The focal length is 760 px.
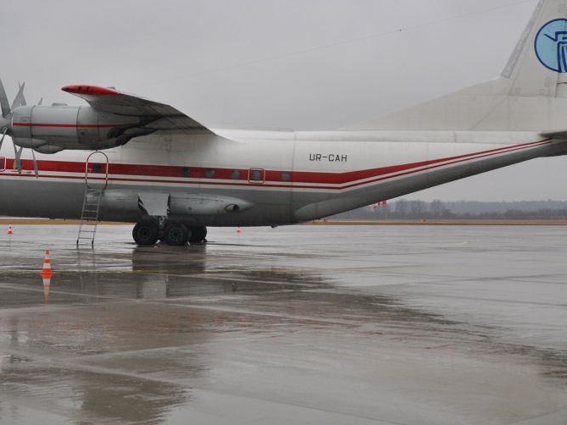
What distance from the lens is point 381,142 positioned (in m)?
27.2

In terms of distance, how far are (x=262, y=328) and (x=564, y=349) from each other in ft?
12.6

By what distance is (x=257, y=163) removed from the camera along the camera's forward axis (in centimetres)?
2733

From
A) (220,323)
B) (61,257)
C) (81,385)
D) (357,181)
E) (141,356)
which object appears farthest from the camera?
(357,181)

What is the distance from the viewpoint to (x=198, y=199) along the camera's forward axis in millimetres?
27315

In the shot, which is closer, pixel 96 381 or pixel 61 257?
pixel 96 381

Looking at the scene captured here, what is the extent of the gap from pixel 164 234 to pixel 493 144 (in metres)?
12.2

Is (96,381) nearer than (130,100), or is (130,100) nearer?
(96,381)

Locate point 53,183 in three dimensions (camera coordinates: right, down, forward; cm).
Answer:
(-846, -108, 2765)

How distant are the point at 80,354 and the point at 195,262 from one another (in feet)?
44.5

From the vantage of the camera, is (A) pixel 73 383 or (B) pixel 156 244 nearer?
(A) pixel 73 383

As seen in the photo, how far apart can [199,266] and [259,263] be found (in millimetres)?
2220

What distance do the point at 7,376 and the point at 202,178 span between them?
20.5 m

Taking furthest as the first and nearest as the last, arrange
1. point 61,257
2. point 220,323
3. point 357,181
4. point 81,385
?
point 357,181
point 61,257
point 220,323
point 81,385

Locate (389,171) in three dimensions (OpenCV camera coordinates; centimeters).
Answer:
(370, -144, 2687)

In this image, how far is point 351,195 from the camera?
27.2 m

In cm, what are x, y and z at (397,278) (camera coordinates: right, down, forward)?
(266, 154, 1801)

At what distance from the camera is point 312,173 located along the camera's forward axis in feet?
89.1

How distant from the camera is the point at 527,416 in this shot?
619cm

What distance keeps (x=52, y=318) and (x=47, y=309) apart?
39.1 inches

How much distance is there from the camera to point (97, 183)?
27.5 m

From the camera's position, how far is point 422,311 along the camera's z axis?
40.6 ft

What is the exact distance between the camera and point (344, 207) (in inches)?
1083
